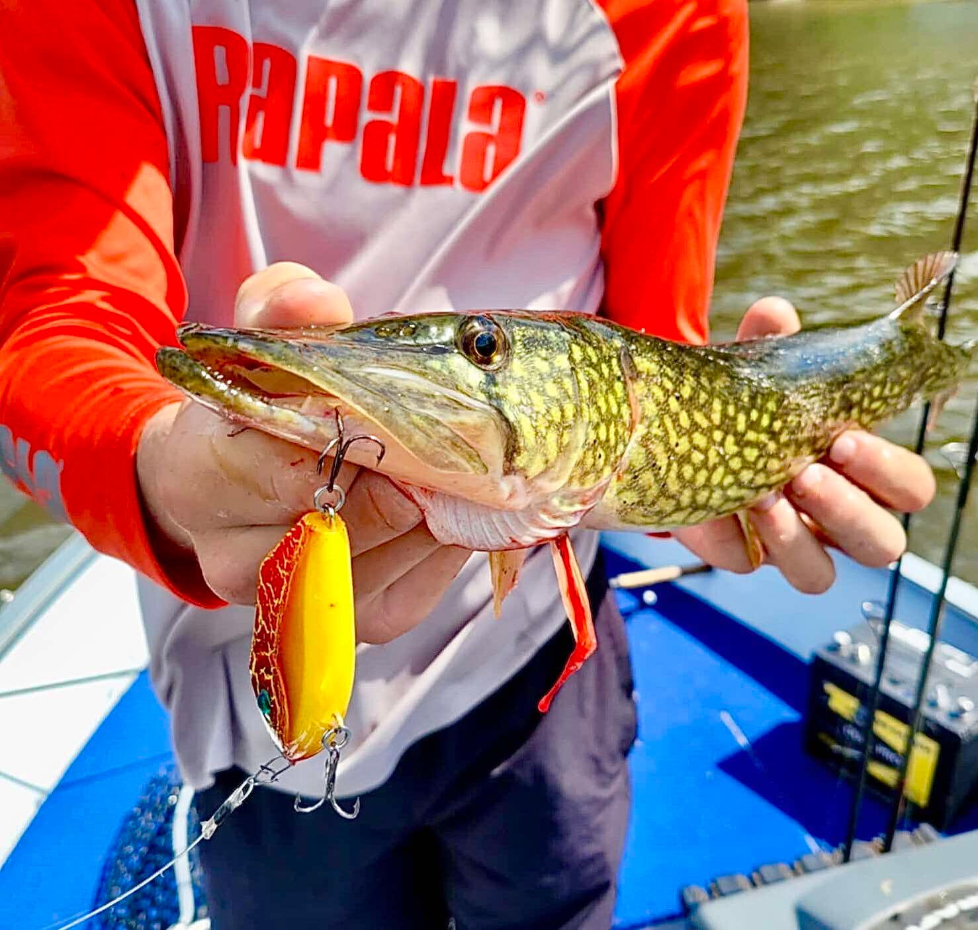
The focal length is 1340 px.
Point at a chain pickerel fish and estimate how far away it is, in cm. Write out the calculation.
Pixel: (573, 417)
Edges: (180, 387), (949, 393)
Size in the image = sqrt((949 - 180)**2 + (393 - 387)**2) = 769 px
Actual size ~ 27.0 cm
Depth = focal length * actual size / size in the image = 1340 * 27.0 / 769 = 47.0 cm
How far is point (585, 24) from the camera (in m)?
0.568
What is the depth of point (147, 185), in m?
0.506
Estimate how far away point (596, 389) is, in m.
0.484
